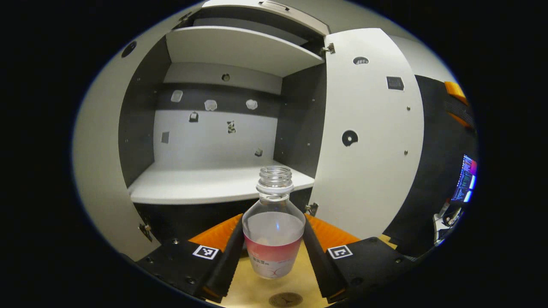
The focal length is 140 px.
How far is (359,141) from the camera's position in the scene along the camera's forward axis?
0.823 feet

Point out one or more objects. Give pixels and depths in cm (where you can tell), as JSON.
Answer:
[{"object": "round dark coaster", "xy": [286, 299]}, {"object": "lit screen", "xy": [466, 179]}, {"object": "open cabinet", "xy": [213, 183], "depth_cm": 29.0}]

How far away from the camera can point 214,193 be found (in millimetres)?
247

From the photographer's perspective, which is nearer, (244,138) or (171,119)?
(171,119)

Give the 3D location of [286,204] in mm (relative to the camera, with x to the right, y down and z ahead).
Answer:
(11, 49, 114)

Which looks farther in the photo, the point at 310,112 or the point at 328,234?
the point at 310,112

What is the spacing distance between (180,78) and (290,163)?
1.799 feet

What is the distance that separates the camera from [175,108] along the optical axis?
1.183 feet

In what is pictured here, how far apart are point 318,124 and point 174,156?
1.638ft

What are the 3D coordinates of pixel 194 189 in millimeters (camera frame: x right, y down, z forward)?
(-163, 80, 242)

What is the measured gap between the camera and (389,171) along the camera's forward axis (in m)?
0.191

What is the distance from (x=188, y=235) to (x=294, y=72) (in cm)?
75.3

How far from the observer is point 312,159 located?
392mm

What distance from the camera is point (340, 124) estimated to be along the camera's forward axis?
292mm

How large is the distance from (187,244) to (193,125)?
0.459m

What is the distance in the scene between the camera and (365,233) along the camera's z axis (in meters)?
0.207

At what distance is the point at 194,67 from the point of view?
0.340 meters

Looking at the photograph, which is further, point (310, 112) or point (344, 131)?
point (310, 112)
